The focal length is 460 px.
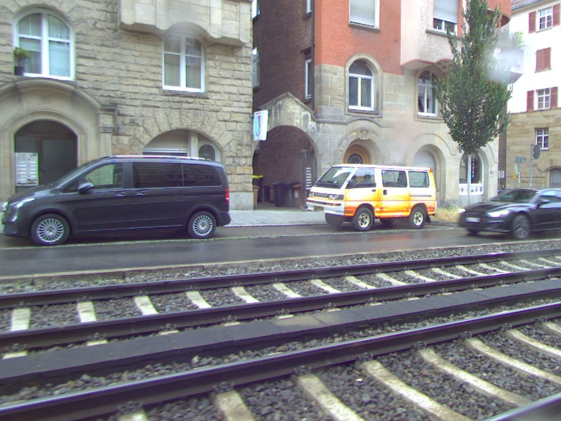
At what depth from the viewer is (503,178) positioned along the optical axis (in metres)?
40.5

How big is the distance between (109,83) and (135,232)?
17.9 feet

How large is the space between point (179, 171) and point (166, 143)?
5210mm

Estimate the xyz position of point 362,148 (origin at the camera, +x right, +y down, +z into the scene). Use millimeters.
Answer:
(3574, -2635, 19740)

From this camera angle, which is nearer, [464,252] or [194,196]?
[464,252]

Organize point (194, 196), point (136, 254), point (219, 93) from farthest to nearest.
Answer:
point (219, 93)
point (194, 196)
point (136, 254)

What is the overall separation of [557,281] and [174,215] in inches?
314

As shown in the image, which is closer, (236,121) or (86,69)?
(86,69)

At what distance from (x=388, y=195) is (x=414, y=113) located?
7.84 meters

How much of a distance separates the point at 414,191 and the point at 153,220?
8153 mm

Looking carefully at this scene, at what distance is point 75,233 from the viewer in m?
10.7

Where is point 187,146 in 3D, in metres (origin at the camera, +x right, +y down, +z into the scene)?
(-3.20, -2.15, 16.10)

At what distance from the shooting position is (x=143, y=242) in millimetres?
10216

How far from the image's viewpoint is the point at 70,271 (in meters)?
9.99

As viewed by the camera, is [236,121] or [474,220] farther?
[236,121]

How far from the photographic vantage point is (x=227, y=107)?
16245mm

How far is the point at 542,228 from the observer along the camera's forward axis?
14132mm

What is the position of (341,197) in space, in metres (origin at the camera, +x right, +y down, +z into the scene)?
(1.77, -0.35, 13.17)

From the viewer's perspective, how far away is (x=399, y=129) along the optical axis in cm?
1995

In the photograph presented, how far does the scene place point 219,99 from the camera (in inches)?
631

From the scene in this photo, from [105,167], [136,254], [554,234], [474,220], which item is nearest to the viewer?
[136,254]

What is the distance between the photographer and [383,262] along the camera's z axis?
811 centimetres

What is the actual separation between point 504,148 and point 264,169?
27.7 metres
